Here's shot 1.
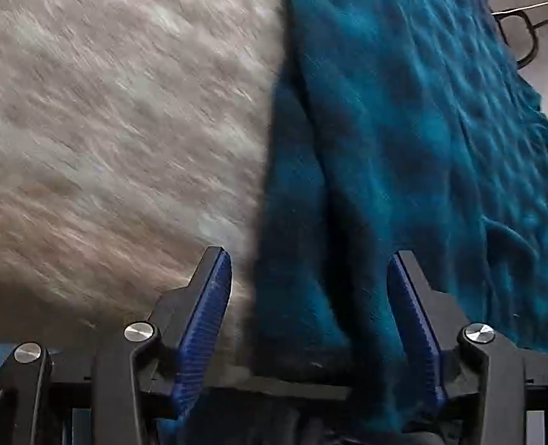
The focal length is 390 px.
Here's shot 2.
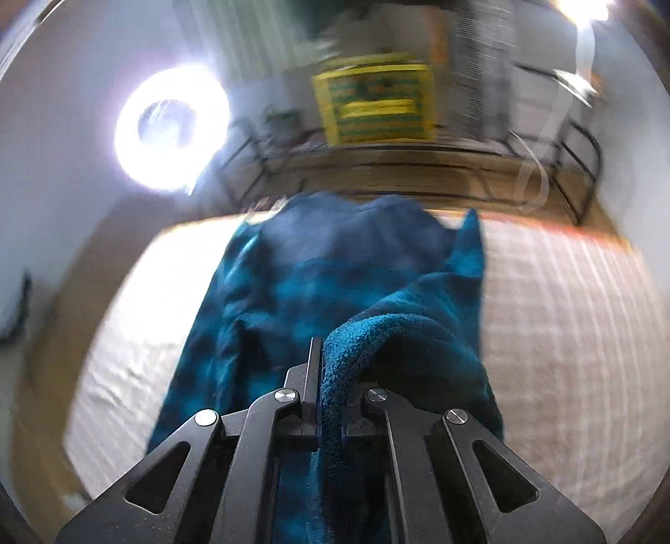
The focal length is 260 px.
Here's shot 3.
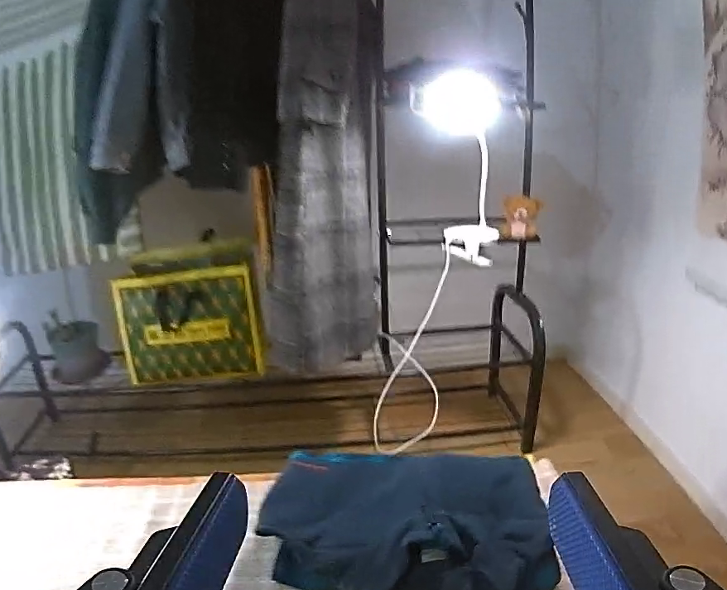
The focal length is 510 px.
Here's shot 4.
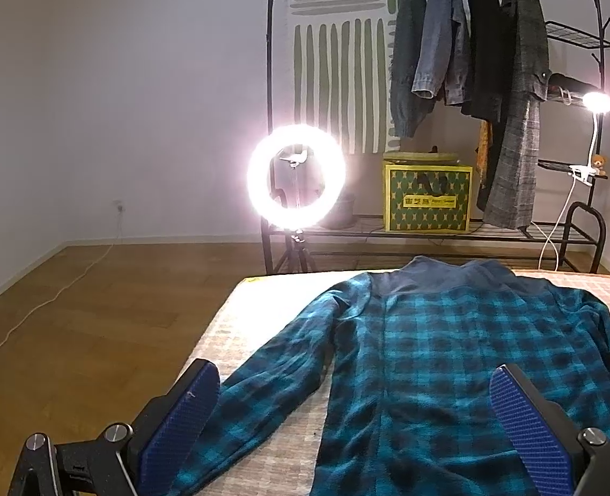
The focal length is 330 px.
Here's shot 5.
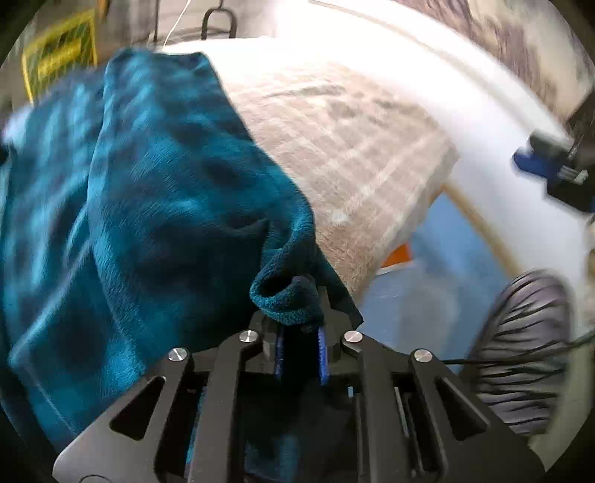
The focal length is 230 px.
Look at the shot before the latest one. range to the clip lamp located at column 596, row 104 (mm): 745
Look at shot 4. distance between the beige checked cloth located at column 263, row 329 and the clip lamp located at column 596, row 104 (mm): 1288
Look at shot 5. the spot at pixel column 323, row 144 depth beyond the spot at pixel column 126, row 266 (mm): 148
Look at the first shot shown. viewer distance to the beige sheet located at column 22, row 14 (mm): 102
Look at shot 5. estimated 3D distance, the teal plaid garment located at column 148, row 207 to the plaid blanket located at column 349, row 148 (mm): 219
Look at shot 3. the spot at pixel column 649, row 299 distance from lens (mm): 1325
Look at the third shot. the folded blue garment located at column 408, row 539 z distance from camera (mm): 480
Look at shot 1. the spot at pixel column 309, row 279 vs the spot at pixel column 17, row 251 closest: spot at pixel column 17, row 251
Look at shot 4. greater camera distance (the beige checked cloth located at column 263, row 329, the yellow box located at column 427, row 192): yellow box
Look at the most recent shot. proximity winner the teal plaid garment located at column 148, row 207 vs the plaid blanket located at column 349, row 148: teal plaid garment
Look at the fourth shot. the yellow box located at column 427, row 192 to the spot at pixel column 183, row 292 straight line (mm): 1174
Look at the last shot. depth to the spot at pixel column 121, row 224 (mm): 98
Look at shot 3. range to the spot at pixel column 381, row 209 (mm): 1190
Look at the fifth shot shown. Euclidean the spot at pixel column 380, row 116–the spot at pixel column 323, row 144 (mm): 168
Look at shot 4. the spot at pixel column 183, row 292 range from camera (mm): 1508
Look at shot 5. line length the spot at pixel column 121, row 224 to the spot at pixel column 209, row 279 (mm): 60
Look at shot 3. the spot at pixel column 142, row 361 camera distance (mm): 1182
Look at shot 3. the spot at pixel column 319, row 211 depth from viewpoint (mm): 1002
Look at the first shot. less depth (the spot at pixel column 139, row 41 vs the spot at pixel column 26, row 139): spot at pixel column 26, row 139
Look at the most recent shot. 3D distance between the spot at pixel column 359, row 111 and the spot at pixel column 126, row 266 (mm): 350
